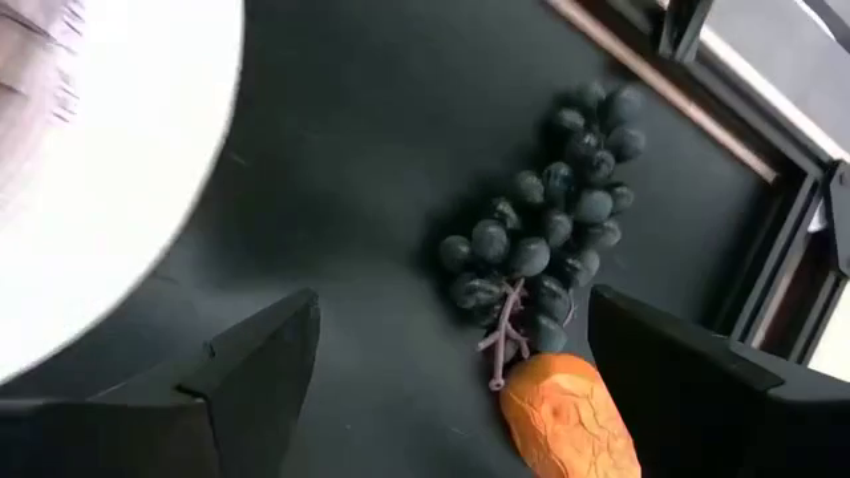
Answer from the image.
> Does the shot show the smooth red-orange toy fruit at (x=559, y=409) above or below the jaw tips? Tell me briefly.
In the shot, the smooth red-orange toy fruit at (x=559, y=409) is below the jaw tips.
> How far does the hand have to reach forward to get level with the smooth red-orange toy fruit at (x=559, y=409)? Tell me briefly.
71 millimeters from the fingertips.
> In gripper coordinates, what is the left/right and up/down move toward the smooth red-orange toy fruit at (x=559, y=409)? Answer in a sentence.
Move the gripper 57 millimeters right and 97 millimeters down.
